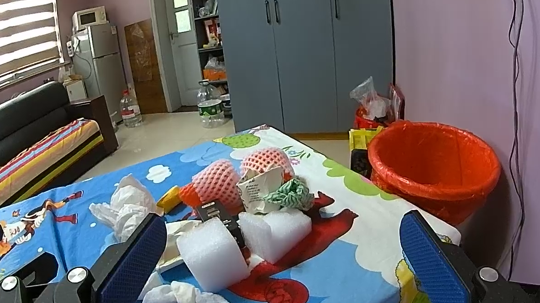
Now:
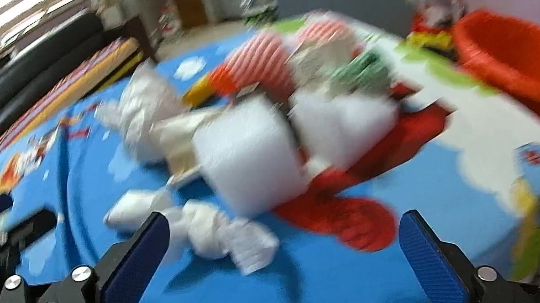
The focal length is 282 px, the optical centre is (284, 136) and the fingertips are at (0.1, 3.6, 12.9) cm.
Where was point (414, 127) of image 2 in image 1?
[325, 230]
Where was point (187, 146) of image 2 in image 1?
[168, 244]
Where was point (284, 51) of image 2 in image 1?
[234, 176]
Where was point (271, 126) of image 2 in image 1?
[227, 237]
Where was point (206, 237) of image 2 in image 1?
[187, 302]
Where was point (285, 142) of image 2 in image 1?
[233, 248]
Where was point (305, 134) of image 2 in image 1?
[247, 240]
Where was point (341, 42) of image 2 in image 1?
[274, 171]
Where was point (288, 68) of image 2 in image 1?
[237, 190]
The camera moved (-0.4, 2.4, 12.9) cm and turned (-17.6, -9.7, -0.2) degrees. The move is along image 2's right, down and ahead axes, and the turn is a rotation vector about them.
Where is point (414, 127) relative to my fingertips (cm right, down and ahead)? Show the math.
In image 1: (325, 230)
Lens distortion: too large to triangulate
Depth ≈ 25.3 cm
Right of the camera ≈ 12.6 cm
Down from the camera ≈ -0.9 cm
From the fingertips = (right, down, depth) − fingertips = (12.6, -0.9, 25.3) − (0.1, 3.6, 12.9) = (12.5, -4.5, 12.4) cm
Between the fingers? no
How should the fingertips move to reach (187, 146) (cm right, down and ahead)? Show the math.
In image 1: (168, 244)
Lens distortion: too large to triangulate
Depth ≈ 24.7 cm
Right of the camera ≈ -8.9 cm
Down from the camera ≈ 0.8 cm
From the fingertips = (right, down, depth) − fingertips = (-8.9, 0.8, 24.7) − (0.1, 3.6, 12.9) = (-9.0, -2.8, 11.8) cm
Between the fingers? no
